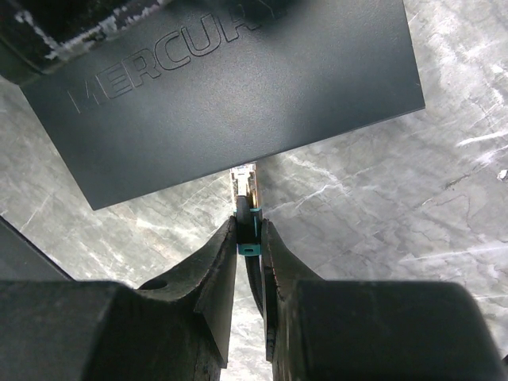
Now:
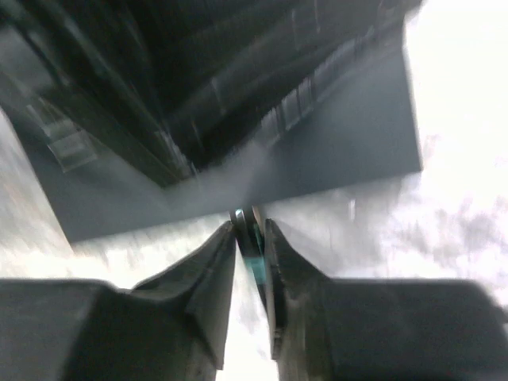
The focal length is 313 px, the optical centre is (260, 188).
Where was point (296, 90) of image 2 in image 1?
moved
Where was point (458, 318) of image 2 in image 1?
on the gripper
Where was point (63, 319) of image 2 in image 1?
on the gripper
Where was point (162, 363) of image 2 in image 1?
on the gripper
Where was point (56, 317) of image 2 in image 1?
on the gripper
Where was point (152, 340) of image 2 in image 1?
on the gripper
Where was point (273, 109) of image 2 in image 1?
moved
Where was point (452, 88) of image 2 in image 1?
out of view
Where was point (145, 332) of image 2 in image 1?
on the gripper
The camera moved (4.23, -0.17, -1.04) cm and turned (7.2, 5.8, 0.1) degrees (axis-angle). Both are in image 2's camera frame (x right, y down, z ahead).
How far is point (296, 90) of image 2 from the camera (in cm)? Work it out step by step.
Same point in image 1: it moved, so can't triangulate
Depth ~ 8.5 cm
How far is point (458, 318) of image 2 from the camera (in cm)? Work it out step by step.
Same point in image 1: it moves with the camera, so can't triangulate
Depth ~ 3.1 cm
